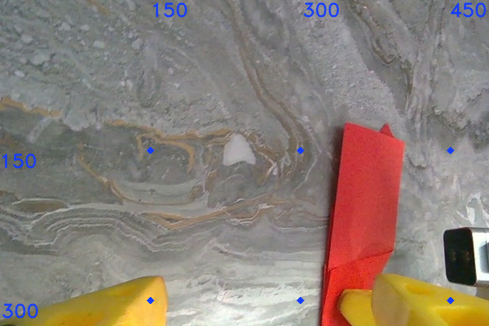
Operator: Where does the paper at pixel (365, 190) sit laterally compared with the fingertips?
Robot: right: 7.7cm
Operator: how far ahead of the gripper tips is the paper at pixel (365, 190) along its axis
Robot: 15.1cm
